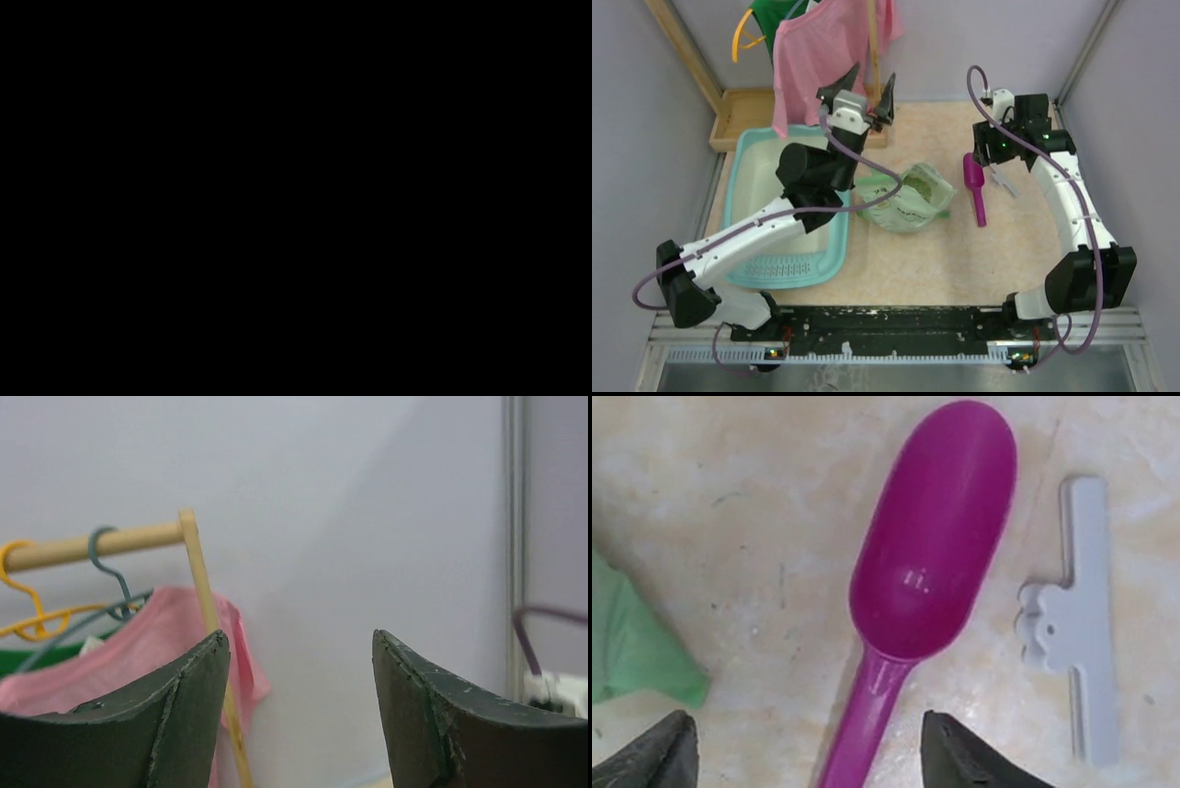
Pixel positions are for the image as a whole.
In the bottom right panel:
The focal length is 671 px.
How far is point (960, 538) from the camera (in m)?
0.313
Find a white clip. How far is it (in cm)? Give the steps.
Position in the image: (1076, 620)
Opposite edges: (1015, 624), (1110, 620)
Span in the image = √((1110 − 1015)² + (624 − 620)²) = 95 px
Real span ≈ 4.7 cm
Distance from the camera = focal length × real span ÷ span in the image = 671 × 4.7 ÷ 95 = 33.2 cm
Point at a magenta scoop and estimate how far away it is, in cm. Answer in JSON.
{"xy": [933, 533], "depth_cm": 31.6}
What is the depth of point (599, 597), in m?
0.316
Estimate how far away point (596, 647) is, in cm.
31.2
